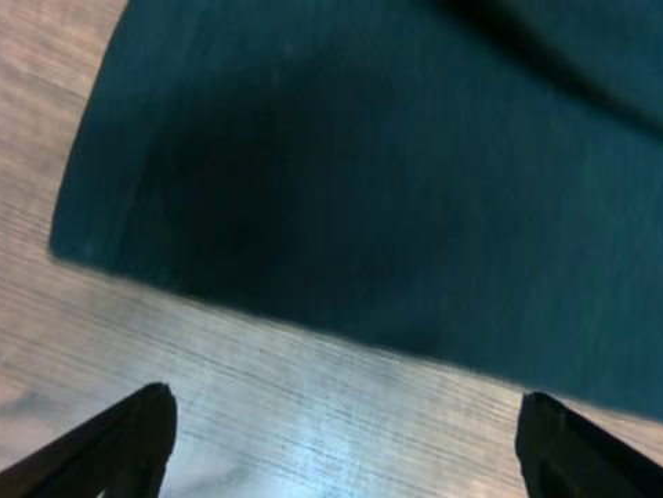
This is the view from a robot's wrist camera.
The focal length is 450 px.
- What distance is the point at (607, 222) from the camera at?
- Approx. 13.9 cm.
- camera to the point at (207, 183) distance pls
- Approx. 13.5 cm.
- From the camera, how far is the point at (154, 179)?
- Approx. 13.4 cm.
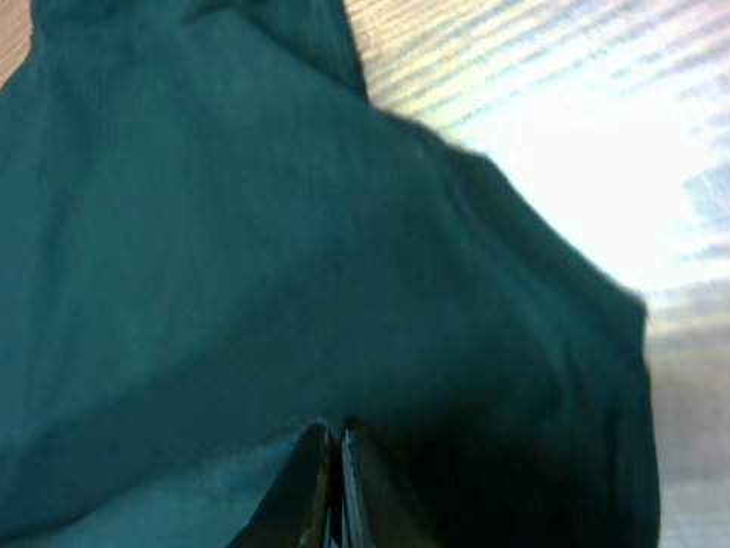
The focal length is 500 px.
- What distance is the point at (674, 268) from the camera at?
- Approx. 18.1 cm.
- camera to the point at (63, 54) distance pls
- Approx. 30.4 cm.
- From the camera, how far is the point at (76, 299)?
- Approx. 29.1 cm.
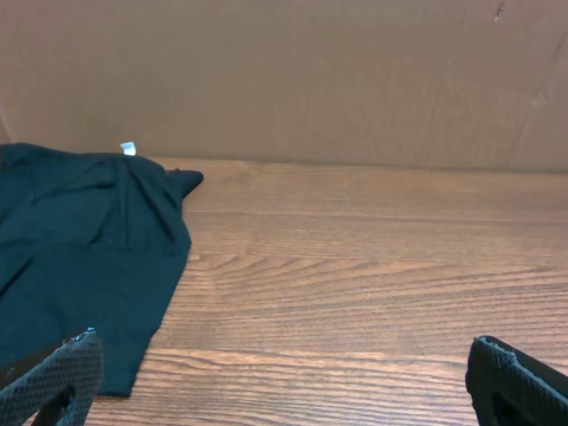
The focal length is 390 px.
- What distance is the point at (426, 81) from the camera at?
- Approx. 53.7 cm.
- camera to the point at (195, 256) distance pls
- Approx. 39.6 cm.
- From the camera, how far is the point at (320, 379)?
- Approx. 27.5 cm.
